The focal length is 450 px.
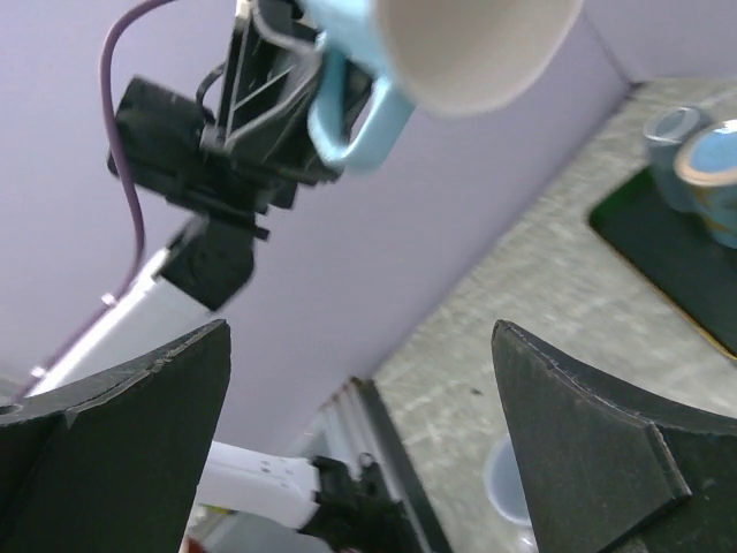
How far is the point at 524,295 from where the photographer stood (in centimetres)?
67.9

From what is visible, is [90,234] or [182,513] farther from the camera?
[90,234]

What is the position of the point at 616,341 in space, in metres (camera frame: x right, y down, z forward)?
(0.284, 0.080, 0.534)

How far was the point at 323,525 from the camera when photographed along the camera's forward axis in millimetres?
525

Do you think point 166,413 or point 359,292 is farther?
point 359,292

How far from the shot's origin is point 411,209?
0.761 meters

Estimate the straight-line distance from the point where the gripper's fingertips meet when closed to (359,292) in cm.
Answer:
64.6

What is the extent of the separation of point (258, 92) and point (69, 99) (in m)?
0.530

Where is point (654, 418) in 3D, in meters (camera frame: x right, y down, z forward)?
(0.043, 0.022, 0.069)

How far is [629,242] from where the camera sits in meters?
0.595

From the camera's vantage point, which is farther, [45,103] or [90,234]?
[90,234]

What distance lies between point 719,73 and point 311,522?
82.0 cm

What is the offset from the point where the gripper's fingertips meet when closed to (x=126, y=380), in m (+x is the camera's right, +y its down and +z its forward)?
(-0.046, 0.003, -0.057)

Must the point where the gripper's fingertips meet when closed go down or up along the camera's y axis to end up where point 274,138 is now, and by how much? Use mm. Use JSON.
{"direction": "up", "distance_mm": 83}

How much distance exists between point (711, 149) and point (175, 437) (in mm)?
535

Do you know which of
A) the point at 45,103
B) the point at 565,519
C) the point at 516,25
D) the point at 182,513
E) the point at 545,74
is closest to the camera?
the point at 565,519

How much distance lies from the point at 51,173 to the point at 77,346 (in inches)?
14.45

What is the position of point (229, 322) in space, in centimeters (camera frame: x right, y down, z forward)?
(-24.3, 7.9, 74.6)

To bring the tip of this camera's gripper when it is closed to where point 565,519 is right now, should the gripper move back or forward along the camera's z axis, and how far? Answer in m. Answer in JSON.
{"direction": "back", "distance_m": 0.058}

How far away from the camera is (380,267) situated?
78.7 centimetres

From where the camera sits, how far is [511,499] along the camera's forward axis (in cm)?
43.3

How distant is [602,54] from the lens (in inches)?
29.63

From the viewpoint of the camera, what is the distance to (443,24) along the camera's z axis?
132 mm

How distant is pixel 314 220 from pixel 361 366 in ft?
1.000

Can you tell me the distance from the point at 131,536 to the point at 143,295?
29.0 centimetres

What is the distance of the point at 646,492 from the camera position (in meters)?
0.063

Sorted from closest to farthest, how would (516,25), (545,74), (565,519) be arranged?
(565,519)
(516,25)
(545,74)
